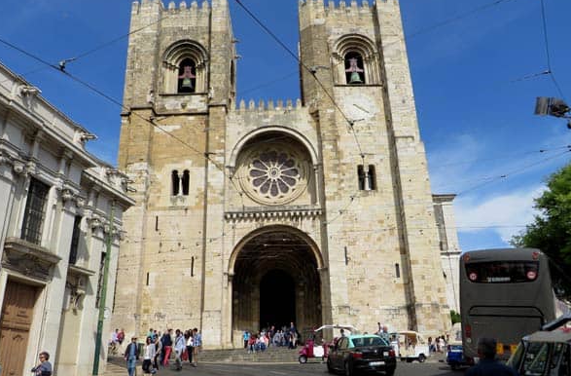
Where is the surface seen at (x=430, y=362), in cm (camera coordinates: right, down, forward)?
(556, 668, 1717)

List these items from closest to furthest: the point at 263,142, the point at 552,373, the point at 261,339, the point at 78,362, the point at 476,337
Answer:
the point at 552,373 → the point at 476,337 → the point at 78,362 → the point at 261,339 → the point at 263,142

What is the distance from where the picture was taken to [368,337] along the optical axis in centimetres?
1217

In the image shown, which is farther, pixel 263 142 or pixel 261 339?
pixel 263 142

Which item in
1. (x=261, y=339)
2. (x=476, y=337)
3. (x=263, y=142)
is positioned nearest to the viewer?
(x=476, y=337)

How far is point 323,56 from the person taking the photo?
1017 inches

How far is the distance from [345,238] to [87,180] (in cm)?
1298

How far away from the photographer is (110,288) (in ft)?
50.4

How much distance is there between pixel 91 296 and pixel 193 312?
8575mm

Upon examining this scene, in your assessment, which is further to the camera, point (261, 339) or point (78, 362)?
point (261, 339)

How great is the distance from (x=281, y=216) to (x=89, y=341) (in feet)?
38.8

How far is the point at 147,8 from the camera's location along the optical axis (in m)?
27.7

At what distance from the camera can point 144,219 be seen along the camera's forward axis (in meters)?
23.1

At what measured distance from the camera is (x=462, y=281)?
32.2 feet

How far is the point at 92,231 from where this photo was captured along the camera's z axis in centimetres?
1385

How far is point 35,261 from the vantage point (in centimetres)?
1038

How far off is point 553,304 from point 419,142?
1581 cm

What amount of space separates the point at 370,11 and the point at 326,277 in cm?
1699

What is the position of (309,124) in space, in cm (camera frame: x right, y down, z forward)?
(138, -362, 2521)

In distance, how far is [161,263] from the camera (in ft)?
73.7

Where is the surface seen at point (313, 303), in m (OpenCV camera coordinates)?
(1.61, 6.57, 25.58)

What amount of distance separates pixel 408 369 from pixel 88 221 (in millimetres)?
10621

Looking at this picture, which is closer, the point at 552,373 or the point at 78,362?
the point at 552,373
